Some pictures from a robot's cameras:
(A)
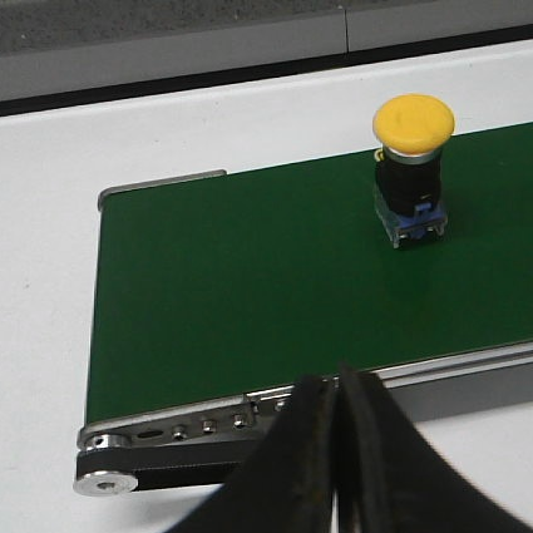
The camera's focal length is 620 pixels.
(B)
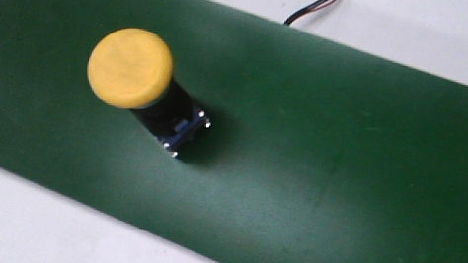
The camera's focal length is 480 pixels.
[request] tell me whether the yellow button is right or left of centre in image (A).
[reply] right
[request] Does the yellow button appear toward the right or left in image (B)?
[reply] left
